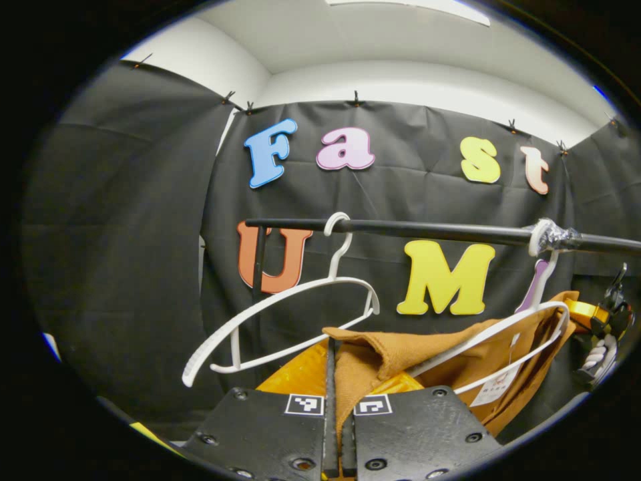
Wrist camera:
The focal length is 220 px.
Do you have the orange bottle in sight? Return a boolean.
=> False
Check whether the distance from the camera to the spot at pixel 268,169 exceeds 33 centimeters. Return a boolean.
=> True
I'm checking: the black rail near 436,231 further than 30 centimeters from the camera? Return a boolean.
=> False
